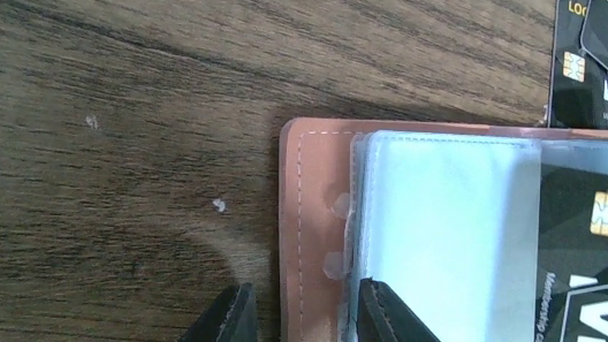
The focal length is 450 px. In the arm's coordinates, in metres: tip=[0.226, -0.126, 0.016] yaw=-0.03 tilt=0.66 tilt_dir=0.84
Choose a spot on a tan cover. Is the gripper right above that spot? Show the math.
Tan cover: pixel (314, 144)
Going straight down, the gripper lands at: (296, 303)
Error right in the picture ~ 0.004 m
Error up in the picture ~ 0.035 m
Picture right, in the arm's axes = (cos(yaw), sin(yaw)) = (cos(-0.03), sin(-0.03)) = (1.000, -0.030)
Picture up, in the arm's axes = (-sin(yaw), cos(yaw)) = (0.030, 1.000)
Move = error right * picture right + error up * picture up = 0.004 * (1.000, -0.030) + 0.035 * (0.030, 1.000) = (0.005, 0.035) m
Target = tip + move = (0.226, -0.126) + (0.005, 0.035) = (0.231, -0.091) m
Length of the move = sqrt(0.005**2 + 0.035**2) = 0.035 m
Lined up (within 0.02 m)? 0.035 >= 0.02, so no
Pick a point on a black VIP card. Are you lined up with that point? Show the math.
Black VIP card: pixel (606, 38)
Going straight down, the gripper lands at: (296, 303)
Error right in the picture ~ 0.122 m
Error up in the picture ~ 0.075 m
Picture right, in the arm's axes = (cos(yaw), sin(yaw)) = (cos(-0.03), sin(-0.03)) = (1.000, -0.030)
Picture up, in the arm's axes = (-sin(yaw), cos(yaw)) = (0.030, 1.000)
Move = error right * picture right + error up * picture up = 0.122 * (1.000, -0.030) + 0.075 * (0.030, 1.000) = (0.124, 0.071) m
Target = tip + move = (0.226, -0.126) + (0.124, 0.071) = (0.350, -0.055) m
Length of the move = sqrt(0.124**2 + 0.071**2) = 0.143 m
Lined up (within 0.02 m)? 0.143 >= 0.02, so no
